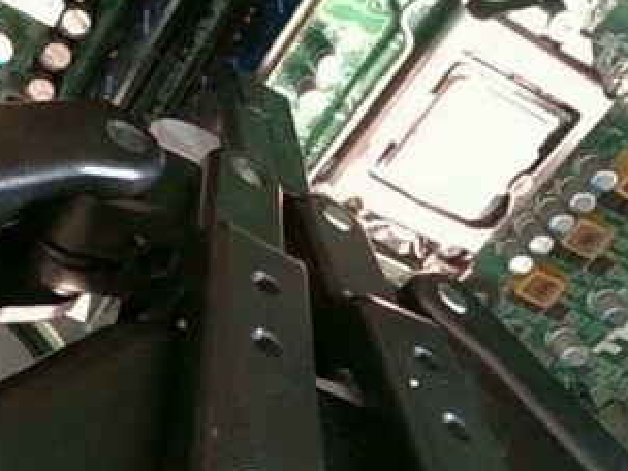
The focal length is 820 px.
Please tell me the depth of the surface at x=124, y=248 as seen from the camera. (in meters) 0.112 m or so.
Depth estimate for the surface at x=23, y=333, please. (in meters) Close to 0.221 m.
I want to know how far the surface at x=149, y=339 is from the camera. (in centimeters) That's 8.8 cm.
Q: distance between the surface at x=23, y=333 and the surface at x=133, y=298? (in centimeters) 12.4 cm or so.
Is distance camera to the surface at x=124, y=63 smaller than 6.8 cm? no
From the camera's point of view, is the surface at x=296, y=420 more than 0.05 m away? yes
